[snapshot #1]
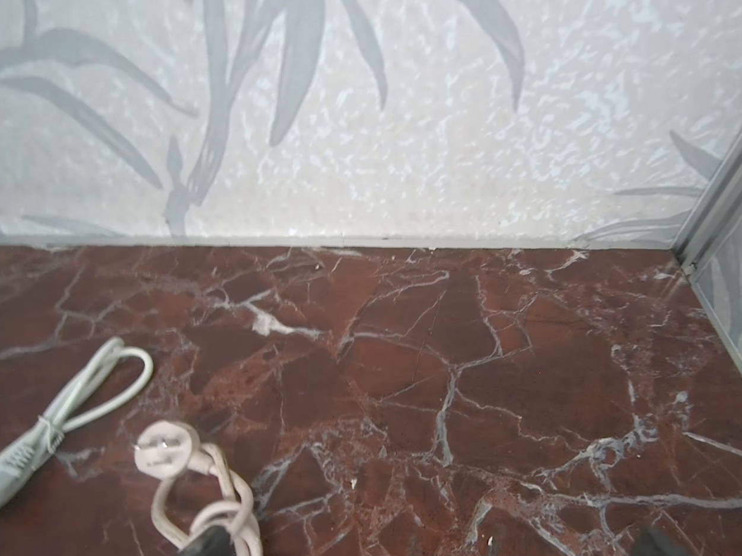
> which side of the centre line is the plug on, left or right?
left
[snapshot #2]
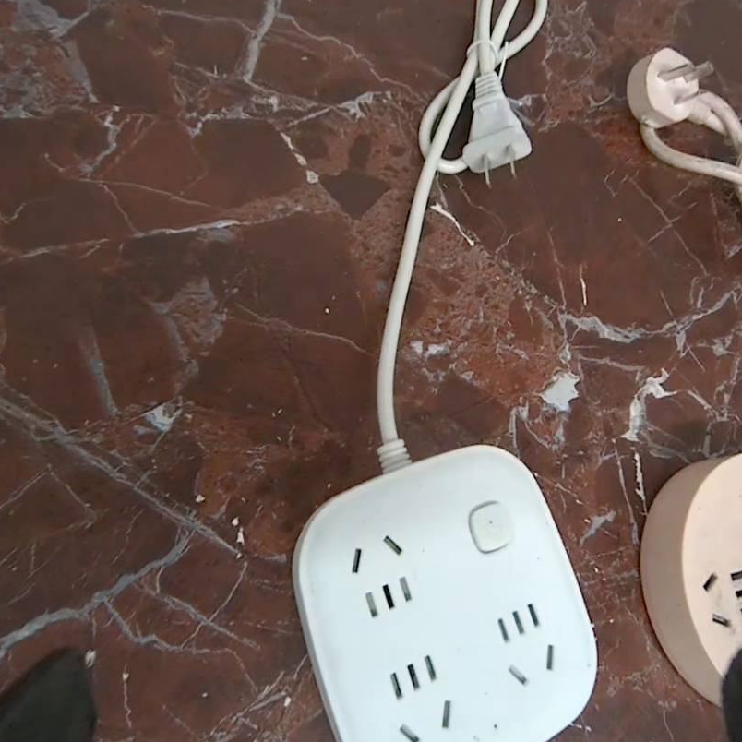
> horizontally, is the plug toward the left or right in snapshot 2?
right
